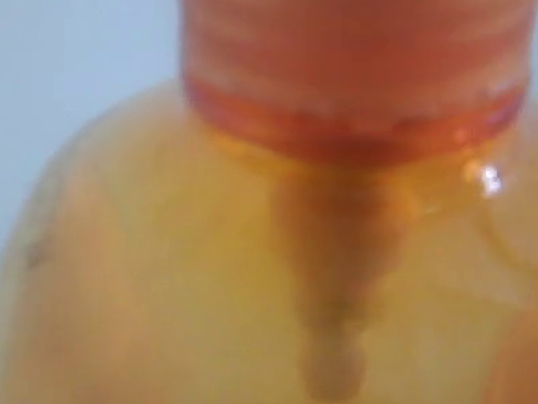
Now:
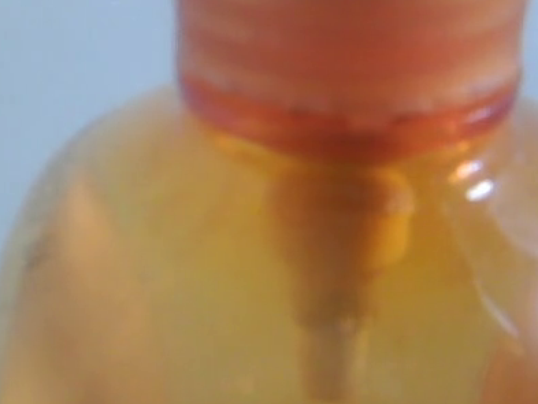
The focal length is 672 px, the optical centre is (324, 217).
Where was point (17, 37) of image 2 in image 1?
out of view
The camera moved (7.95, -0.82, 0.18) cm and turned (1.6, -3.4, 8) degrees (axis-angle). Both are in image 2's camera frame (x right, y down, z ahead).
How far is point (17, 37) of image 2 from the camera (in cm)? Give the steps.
Match in image 1: out of view, so can't triangulate
Depth by eye ≈ 36.6 cm
